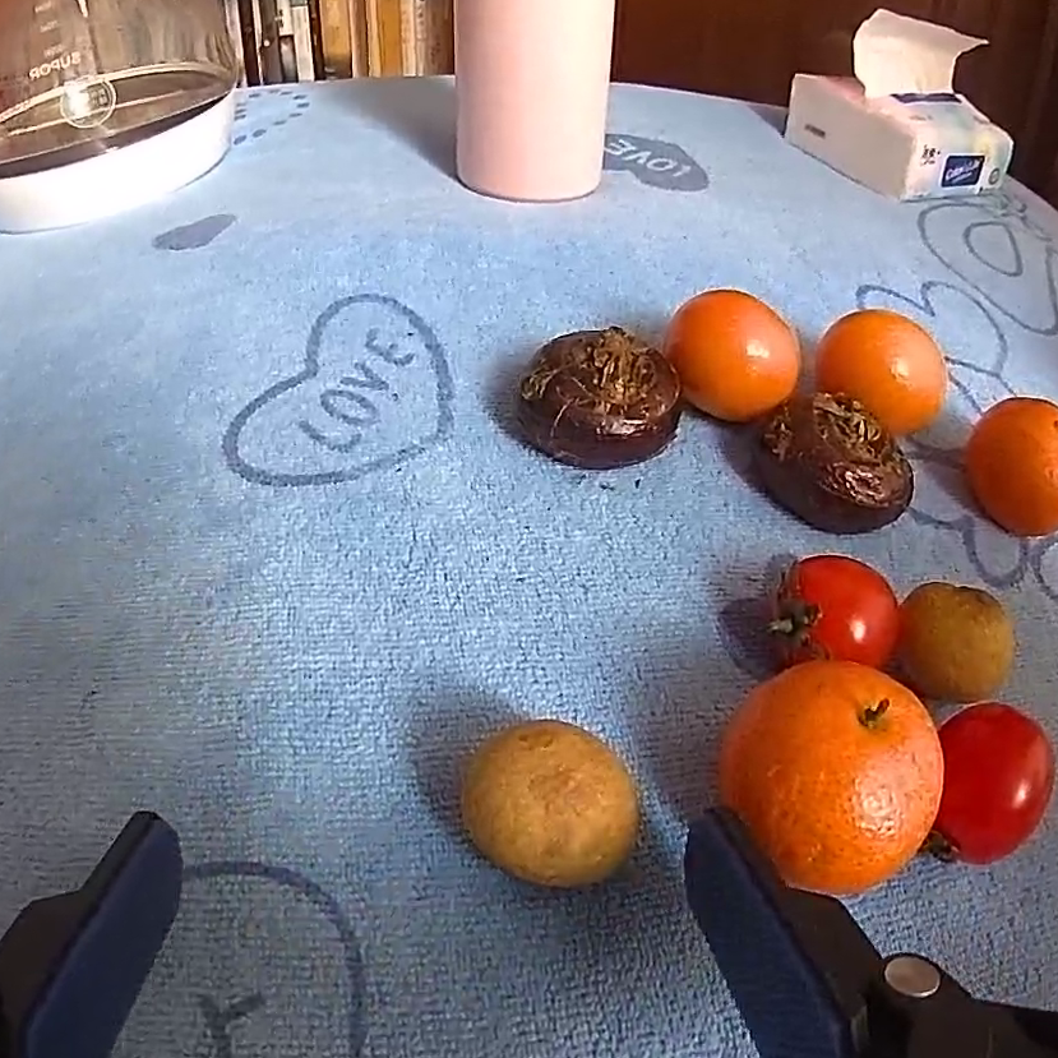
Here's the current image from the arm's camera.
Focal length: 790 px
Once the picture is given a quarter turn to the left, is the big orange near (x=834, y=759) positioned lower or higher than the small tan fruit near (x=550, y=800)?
higher
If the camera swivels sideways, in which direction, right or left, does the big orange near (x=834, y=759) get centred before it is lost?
right
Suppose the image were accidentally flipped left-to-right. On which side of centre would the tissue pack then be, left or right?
left
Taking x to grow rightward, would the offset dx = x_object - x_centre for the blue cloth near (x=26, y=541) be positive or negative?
negative
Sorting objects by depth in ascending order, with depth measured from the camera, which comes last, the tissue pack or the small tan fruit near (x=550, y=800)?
the tissue pack
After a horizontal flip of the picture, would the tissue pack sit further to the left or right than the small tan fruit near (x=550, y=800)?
left
